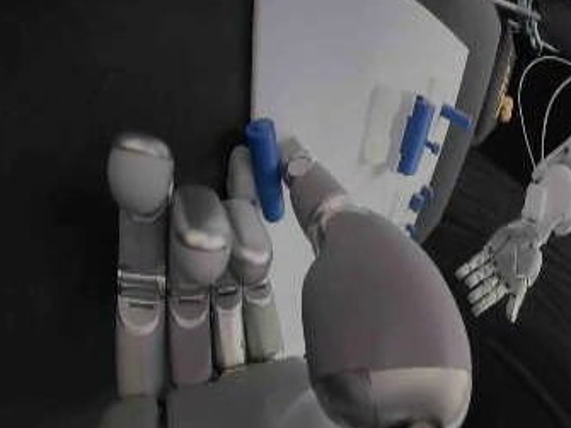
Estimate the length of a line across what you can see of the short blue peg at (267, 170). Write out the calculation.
Physical size ≈ 5.3 cm
Opposite edges: (256, 120), (279, 220)
Size in the image = √((279 − 256)² + (220 − 120)²) = 103 px
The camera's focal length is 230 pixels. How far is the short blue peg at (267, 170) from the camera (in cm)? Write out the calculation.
Distance from the camera = focal length × physical size ÷ size in the image = 230 × 5.3 ÷ 103 = 11.8 cm
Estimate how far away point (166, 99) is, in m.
0.089
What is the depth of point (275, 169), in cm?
12.3
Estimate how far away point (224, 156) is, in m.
0.120
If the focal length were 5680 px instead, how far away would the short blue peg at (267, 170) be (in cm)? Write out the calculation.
Distance from the camera = focal length × physical size ÷ size in the image = 5680 × 5.3 ÷ 103 = 292.3 cm
